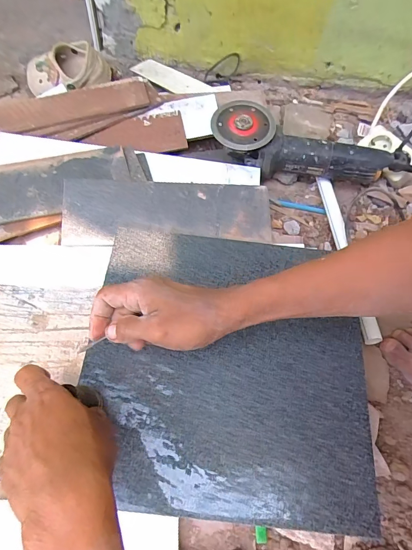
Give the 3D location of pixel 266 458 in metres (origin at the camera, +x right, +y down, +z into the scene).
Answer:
(0.058, 0.174, 0.327)

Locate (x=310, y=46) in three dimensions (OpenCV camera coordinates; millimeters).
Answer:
(197, -429, 667)

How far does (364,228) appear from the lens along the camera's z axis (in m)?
0.58

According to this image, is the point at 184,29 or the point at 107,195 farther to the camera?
the point at 184,29

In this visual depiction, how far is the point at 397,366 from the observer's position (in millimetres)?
454

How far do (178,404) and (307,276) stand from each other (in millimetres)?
177

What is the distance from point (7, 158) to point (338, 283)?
0.54 m

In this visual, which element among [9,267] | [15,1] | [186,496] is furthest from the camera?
[15,1]

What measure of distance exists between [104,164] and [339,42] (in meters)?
0.49

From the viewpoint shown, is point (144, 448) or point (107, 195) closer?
point (144, 448)

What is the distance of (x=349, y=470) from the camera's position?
325 mm

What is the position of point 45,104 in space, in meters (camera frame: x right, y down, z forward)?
(-0.264, -0.281, 0.586)

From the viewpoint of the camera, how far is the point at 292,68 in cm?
71.0

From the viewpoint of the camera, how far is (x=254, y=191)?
53.1cm

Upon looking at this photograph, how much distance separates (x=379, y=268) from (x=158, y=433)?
0.25 meters

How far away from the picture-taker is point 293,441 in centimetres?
33.4

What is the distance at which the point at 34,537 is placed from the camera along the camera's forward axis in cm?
18.0

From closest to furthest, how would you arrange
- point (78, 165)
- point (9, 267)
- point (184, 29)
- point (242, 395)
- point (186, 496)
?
point (186, 496) → point (242, 395) → point (9, 267) → point (78, 165) → point (184, 29)

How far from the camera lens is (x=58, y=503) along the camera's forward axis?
0.608 feet

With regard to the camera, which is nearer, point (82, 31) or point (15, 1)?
point (82, 31)

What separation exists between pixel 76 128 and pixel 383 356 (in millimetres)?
576

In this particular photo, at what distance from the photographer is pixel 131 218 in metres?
0.49

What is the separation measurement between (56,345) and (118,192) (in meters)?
0.23
